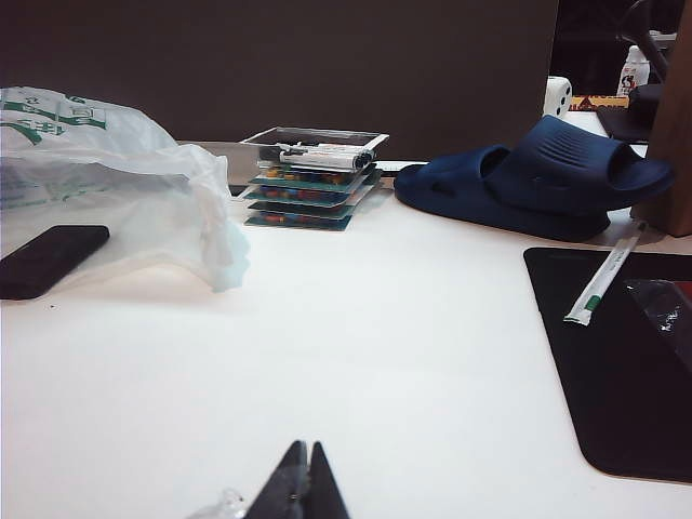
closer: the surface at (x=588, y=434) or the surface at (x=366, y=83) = the surface at (x=588, y=434)
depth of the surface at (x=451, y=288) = 46.1 centimetres
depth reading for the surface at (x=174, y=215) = 61.7 centimetres
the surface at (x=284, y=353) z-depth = 38.2 centimetres
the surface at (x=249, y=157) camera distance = 76.5 centimetres
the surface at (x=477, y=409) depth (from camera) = 32.3 centimetres
